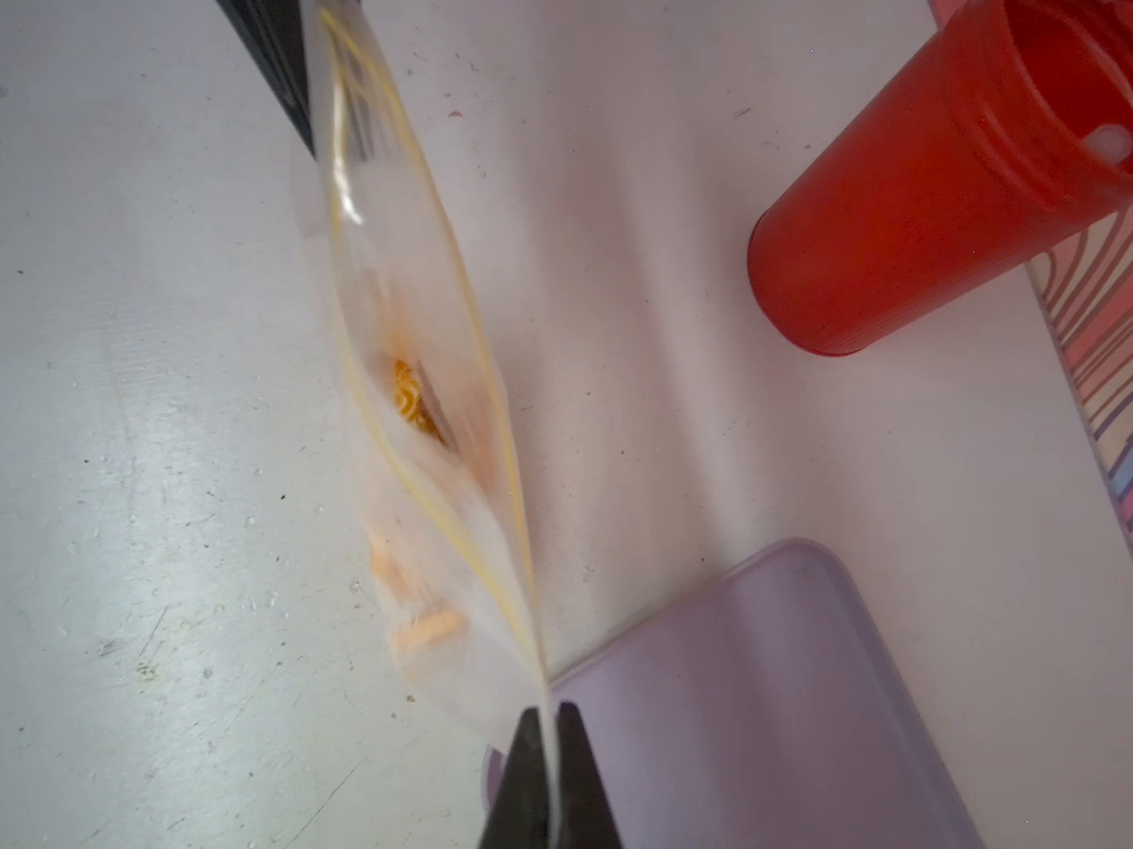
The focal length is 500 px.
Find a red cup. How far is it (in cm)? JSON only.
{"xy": [916, 228], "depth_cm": 23.2}
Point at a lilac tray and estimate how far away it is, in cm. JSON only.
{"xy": [776, 779], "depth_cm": 26.8}
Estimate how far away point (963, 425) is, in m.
0.347
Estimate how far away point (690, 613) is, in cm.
27.4
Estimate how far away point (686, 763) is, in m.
0.258
